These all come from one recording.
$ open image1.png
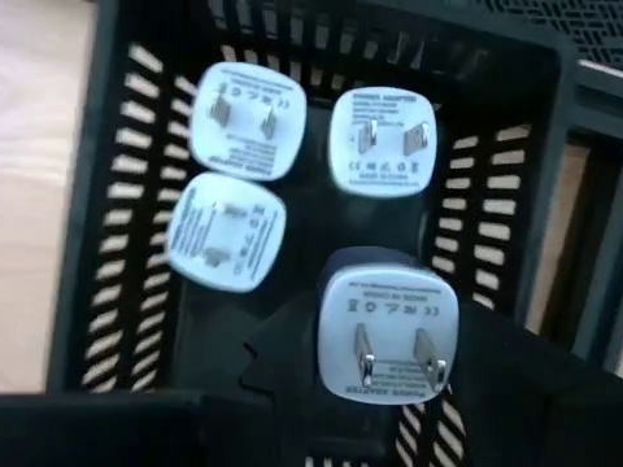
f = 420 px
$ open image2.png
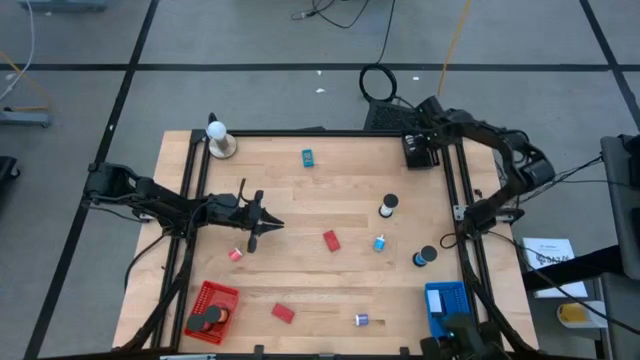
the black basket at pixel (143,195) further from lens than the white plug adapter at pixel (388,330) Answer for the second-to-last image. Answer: yep
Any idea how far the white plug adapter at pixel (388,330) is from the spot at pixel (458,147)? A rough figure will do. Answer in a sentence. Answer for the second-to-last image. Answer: It's about 3 inches.
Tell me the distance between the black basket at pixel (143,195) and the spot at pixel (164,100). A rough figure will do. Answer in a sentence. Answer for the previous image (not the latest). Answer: They're about 1 inch apart.
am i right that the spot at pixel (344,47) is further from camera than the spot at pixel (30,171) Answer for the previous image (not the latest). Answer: nope
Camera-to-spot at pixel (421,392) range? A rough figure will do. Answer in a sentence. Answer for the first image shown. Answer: The camera is 4 inches from the spot at pixel (421,392).
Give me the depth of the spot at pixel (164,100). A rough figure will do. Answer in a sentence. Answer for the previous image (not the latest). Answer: Its depth is about 5 inches.
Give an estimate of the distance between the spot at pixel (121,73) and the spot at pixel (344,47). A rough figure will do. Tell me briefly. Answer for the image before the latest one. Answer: 2 inches or so.
